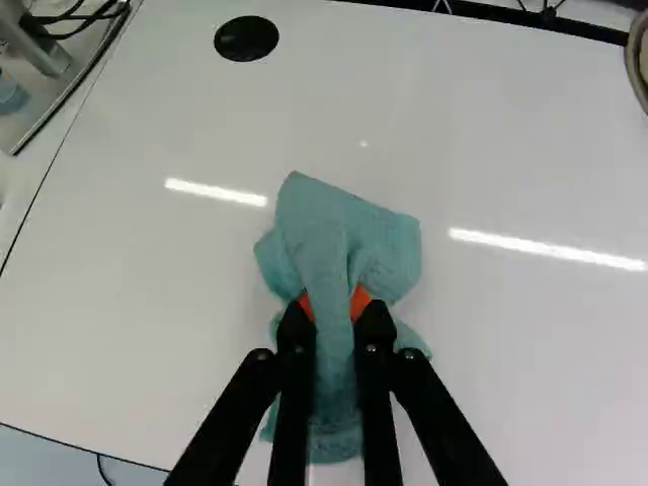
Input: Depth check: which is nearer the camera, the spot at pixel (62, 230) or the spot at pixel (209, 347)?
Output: the spot at pixel (209, 347)
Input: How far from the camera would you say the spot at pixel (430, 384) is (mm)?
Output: 107 mm
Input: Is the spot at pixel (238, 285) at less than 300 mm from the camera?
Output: yes
